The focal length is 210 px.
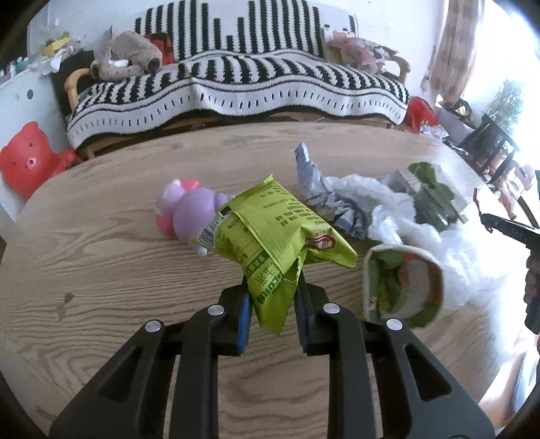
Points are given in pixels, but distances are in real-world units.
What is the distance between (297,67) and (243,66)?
21.4 centimetres

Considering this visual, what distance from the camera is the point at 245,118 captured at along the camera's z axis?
0.728 metres

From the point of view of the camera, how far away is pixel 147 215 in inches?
8.32

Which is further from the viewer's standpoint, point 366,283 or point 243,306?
point 366,283

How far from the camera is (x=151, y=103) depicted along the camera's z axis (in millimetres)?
578

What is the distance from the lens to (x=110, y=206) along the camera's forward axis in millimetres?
216

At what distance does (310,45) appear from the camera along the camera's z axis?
0.925 m

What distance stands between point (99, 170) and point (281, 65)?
75.5 cm

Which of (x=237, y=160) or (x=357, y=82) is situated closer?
(x=237, y=160)

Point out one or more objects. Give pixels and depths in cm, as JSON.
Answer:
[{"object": "crumpled grey-blue wrapper", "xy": [323, 196], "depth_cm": 20.7}, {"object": "dark green pack", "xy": [435, 199], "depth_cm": 19.2}, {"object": "wooden bench", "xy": [101, 270], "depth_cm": 16.2}, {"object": "lime-green snack bag", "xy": [273, 236], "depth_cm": 9.5}, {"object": "paper cup", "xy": [401, 283], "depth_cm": 12.8}]

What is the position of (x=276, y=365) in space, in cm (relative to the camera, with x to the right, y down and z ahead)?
(0.4, 11.1, 13.1)

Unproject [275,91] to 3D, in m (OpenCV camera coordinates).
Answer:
(0.017, -0.482, 0.680)

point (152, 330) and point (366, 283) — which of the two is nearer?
point (152, 330)

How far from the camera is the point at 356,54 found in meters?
0.779

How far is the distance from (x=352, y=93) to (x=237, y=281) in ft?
2.946

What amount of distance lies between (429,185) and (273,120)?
69.4 centimetres

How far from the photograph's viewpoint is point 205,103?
631 millimetres

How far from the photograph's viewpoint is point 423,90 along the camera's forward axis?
1.482 meters
